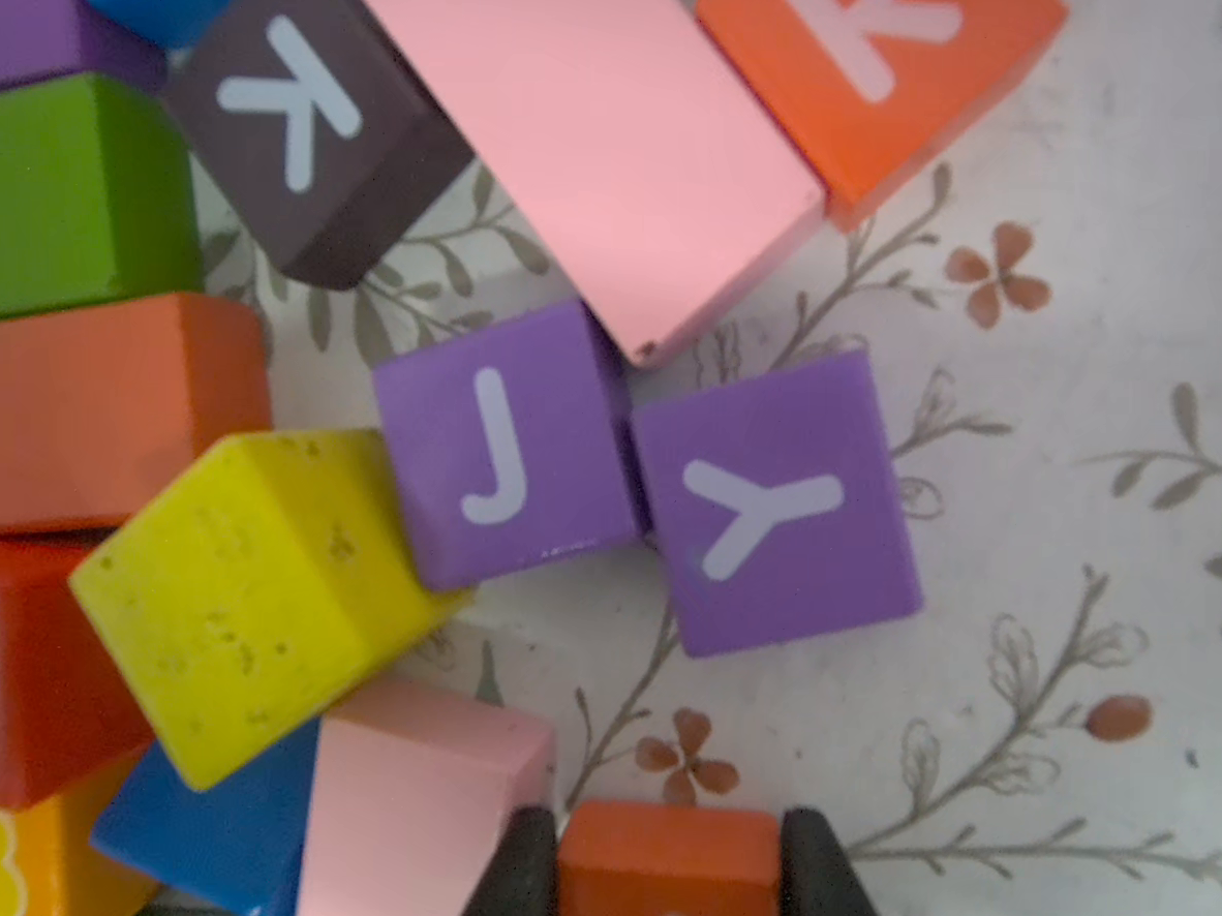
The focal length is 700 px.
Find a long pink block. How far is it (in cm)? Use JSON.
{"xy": [639, 154], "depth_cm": 8.4}
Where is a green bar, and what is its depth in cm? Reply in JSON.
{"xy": [19, 202], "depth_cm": 10.0}
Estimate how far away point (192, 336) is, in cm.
10.0
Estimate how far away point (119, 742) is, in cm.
10.2
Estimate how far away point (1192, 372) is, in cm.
8.8
